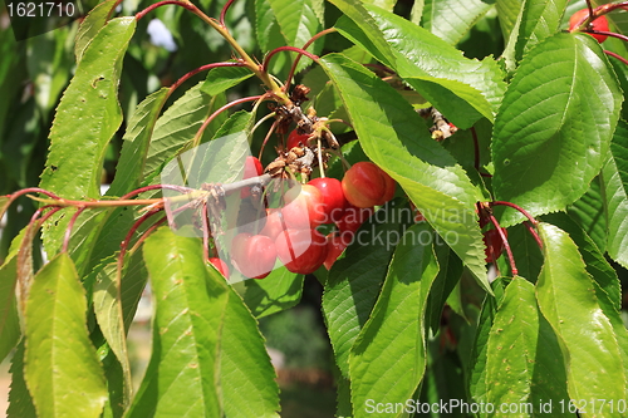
Could you work out the distance between the cluster of red cherries seen at (305,220) and the red cherry seen at (302,250), in m? Tell me briefly.
=> approx 0.013 m
Could you work out the distance between the spot at pixel (531,59) and the cherry stem seen at (201,70), in m? Tell me briefly.
=> approx 0.144 m
Could you work out the distance between the shaded leaf seen at (411,160) and the spot at pixel (232,337), in m? Tell me briefly.
=> approx 0.092 m
Could you work out the distance between the spot at pixel (384,334) and the spot at pixel (388,242), in m? Tell me briefly.
=> approx 0.049 m
Between the cherry stem seen at (201,70) and the spot at pixel (232,337), what's closest to the camera? Tell me briefly.
=> The closer one is the spot at pixel (232,337).
How far back from the lens is the shaded leaf seen at (411,160), in m? Tell me briefly.
=> It's roughly 0.289 m from the lens.
Does the cluster of red cherries seen at (305,220) sit beyond the 0.2 m mark from the camera?
=> yes
